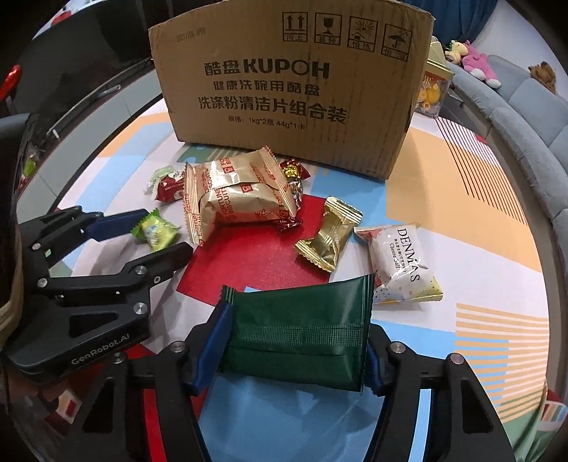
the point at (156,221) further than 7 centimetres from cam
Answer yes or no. yes
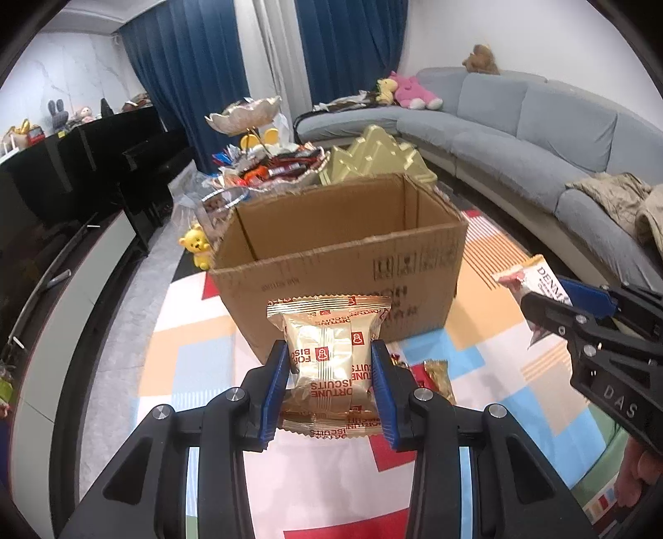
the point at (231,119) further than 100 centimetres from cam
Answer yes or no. no
